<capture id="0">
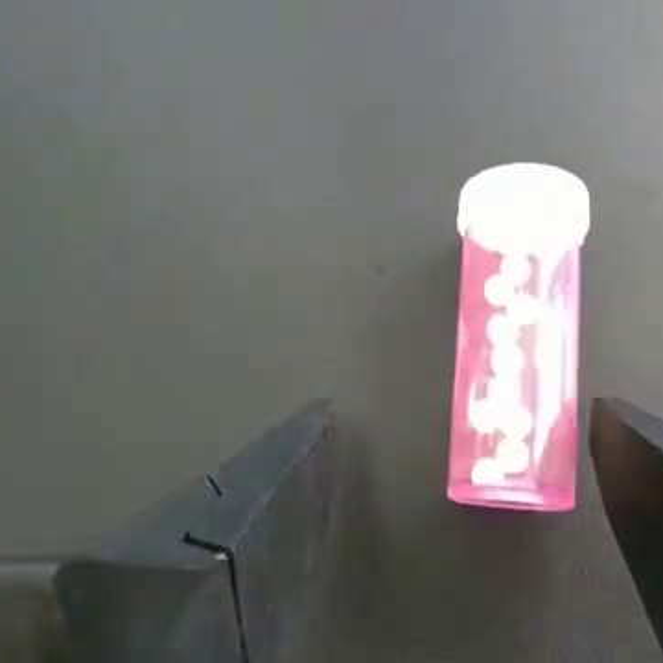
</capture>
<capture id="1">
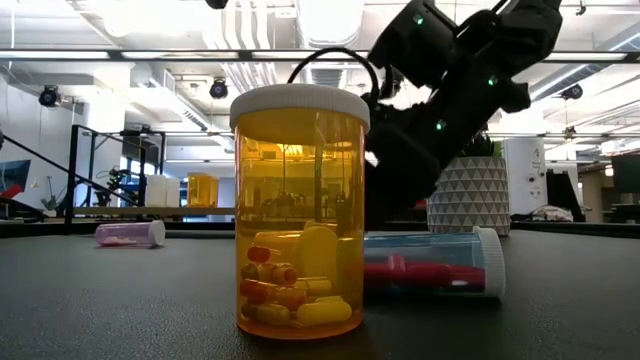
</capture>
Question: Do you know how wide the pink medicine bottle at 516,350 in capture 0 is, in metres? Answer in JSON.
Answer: {"answer_m": 0.022}

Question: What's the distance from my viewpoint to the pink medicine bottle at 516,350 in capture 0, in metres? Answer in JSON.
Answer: {"answer_m": 0.104}

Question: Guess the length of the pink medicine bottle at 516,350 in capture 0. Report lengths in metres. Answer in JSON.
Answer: {"answer_m": 0.064}

